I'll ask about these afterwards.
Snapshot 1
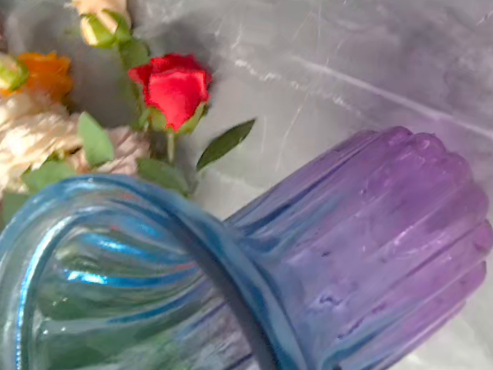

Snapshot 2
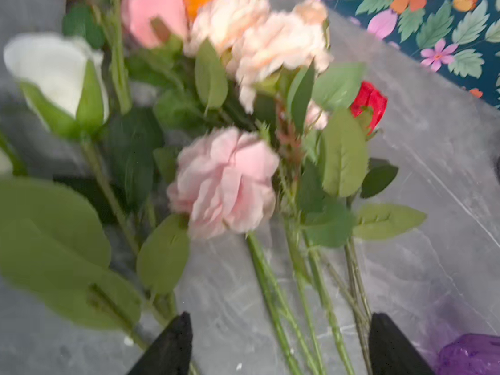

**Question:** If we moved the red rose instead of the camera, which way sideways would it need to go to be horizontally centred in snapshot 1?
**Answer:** Right.

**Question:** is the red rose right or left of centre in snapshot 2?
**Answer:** Right.

